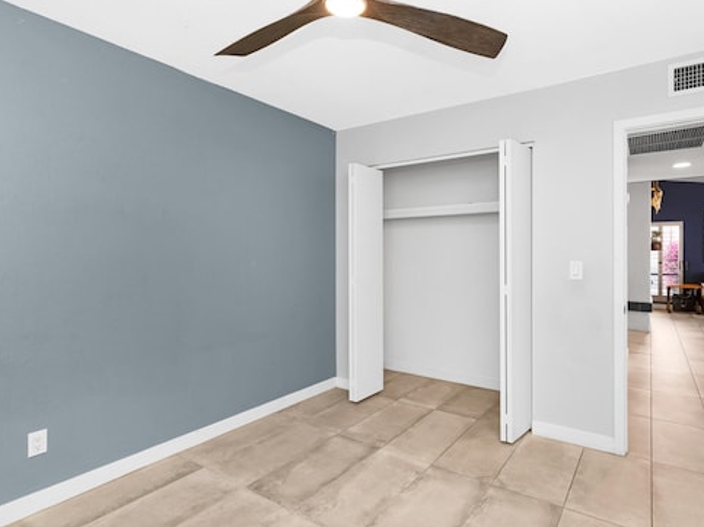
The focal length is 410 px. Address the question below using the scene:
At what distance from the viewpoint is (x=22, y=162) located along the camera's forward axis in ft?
7.20

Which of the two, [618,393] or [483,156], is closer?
[618,393]

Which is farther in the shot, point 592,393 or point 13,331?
point 592,393

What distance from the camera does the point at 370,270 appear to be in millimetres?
3780

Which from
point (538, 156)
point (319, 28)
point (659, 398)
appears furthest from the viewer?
point (659, 398)

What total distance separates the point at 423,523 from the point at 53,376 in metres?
2.08

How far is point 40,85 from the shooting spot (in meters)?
2.25

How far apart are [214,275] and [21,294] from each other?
112 centimetres

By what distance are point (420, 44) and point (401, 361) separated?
10.5 feet

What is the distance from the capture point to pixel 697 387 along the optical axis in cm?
386

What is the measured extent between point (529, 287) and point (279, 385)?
221 centimetres

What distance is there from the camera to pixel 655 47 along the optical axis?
236 cm

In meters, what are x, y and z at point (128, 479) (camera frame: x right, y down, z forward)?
(-1.31, 1.28, 2.48)

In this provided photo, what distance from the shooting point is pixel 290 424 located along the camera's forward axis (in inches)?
127

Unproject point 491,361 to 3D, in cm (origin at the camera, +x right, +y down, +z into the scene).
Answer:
(139, 97, 393)

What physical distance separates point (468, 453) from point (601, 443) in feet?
3.01

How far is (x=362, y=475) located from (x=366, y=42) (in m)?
2.60

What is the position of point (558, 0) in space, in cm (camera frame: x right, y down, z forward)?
(103, -130, 198)

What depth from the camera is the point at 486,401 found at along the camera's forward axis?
3613mm

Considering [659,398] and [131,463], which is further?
[659,398]

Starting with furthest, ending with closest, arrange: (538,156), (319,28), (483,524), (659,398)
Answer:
(659,398), (538,156), (319,28), (483,524)

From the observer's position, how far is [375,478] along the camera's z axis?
2.41 m

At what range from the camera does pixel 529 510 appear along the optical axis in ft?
6.73
